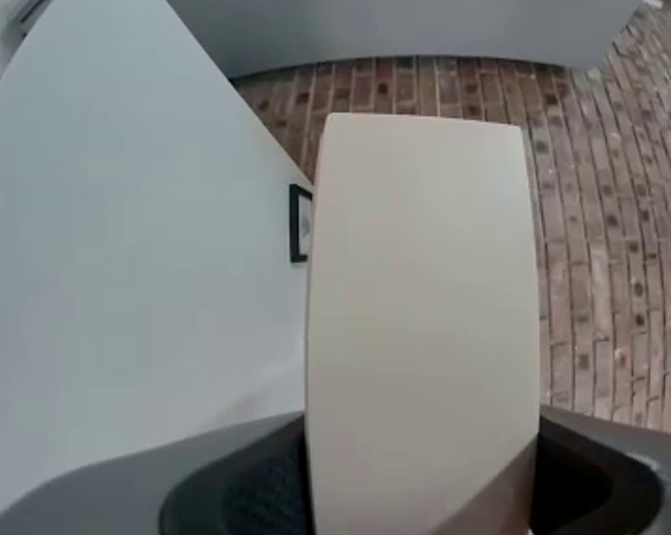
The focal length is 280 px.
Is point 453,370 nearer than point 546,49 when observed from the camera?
Yes

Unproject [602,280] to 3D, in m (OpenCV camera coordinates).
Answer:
(0.629, 0.030, 0.486)

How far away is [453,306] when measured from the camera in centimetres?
6.5

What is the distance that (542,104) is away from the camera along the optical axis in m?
0.577

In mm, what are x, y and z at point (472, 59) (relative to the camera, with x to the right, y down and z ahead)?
(360, -616, 647)

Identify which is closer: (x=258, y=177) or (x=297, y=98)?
(x=258, y=177)

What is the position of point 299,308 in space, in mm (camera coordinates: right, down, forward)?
(-76, 86, 603)

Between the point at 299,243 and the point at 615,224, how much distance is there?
77.0 cm

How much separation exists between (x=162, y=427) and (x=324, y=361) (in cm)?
28.5

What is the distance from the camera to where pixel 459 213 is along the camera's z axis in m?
0.069

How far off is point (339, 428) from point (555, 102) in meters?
0.925

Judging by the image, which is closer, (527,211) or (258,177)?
(527,211)

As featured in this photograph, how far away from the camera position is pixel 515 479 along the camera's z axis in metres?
0.052

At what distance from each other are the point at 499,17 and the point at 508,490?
80.6 centimetres

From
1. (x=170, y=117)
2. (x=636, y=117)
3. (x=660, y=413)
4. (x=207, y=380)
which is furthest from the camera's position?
(x=636, y=117)

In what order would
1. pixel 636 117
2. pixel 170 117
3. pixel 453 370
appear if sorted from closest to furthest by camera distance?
pixel 453 370, pixel 170 117, pixel 636 117

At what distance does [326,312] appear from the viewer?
0.234 ft

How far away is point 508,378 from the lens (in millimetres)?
58

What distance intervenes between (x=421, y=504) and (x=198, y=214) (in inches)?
13.66

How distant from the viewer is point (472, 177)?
70mm

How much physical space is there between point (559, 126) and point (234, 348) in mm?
888

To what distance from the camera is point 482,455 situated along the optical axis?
56 millimetres

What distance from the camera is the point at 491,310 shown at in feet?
0.205
